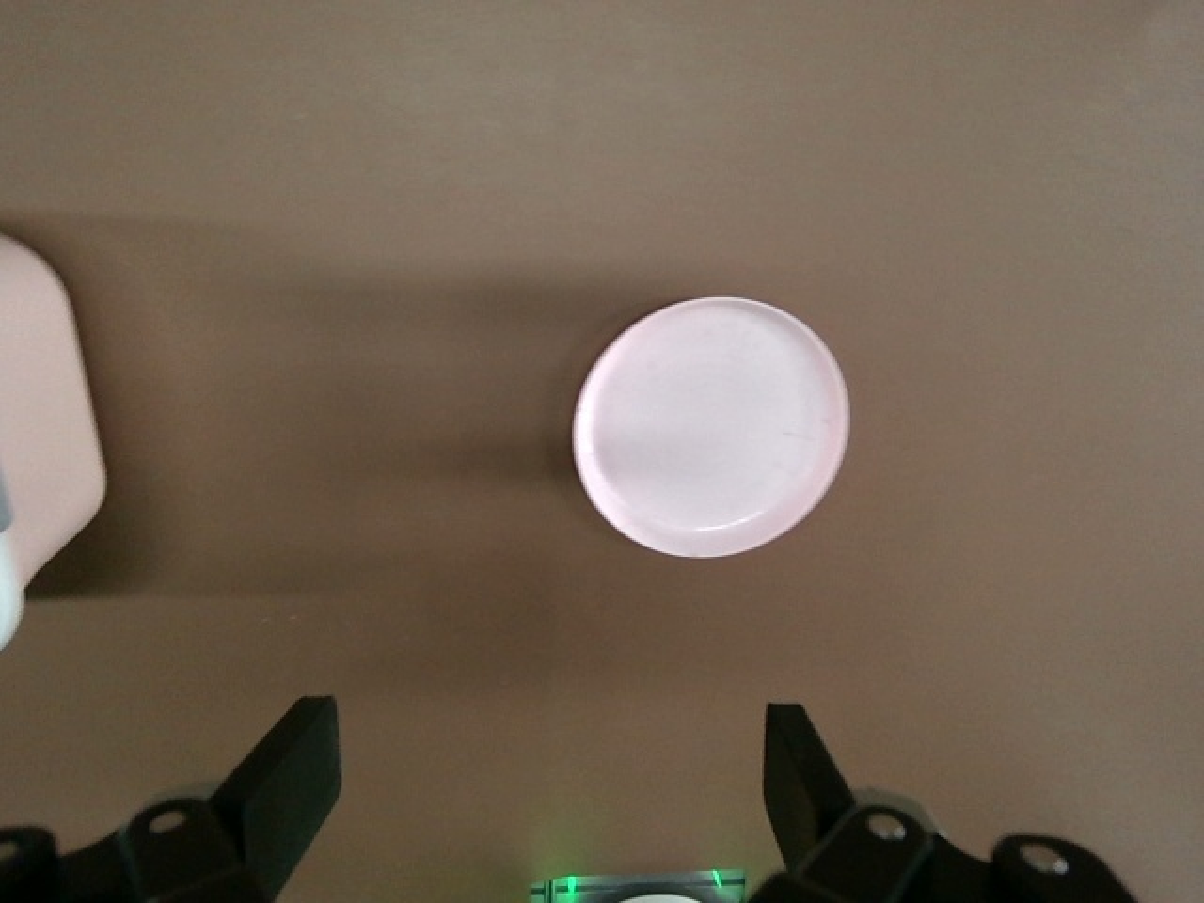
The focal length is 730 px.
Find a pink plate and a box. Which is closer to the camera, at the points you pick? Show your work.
Pink plate: at (710, 426), depth ≈ 50.9 cm
Box: at (49, 433), depth ≈ 40.9 cm
Depths: 40.9 < 50.9
Closer: box
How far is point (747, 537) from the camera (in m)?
0.529
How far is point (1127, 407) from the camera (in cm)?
53.0
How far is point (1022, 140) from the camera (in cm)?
45.9
